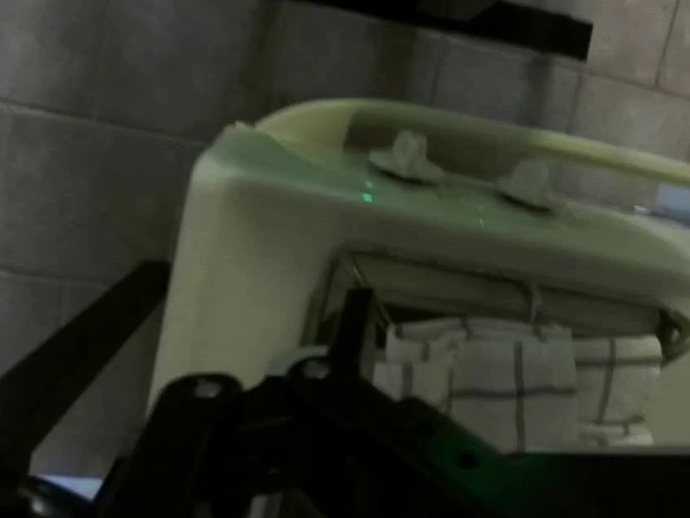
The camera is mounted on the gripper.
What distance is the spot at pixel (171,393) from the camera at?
Around 110 millimeters
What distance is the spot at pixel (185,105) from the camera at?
Around 1147 millimeters
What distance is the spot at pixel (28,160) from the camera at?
Around 1156 millimeters
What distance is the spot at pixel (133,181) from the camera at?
Around 1176 millimeters
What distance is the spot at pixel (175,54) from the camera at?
Around 1125 millimeters
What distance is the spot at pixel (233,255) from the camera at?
Around 328 millimeters
